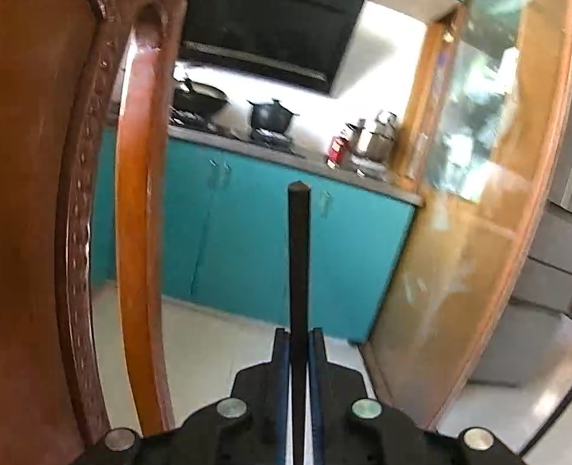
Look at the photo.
more distant: pixel <74, 299> or pixel <571, 193>: pixel <571, 193>
camera-to-pixel <334, 462> distance (centimetres): 6.6
line length pixel <10, 183> to pixel <571, 193> (centimetres): 191.8
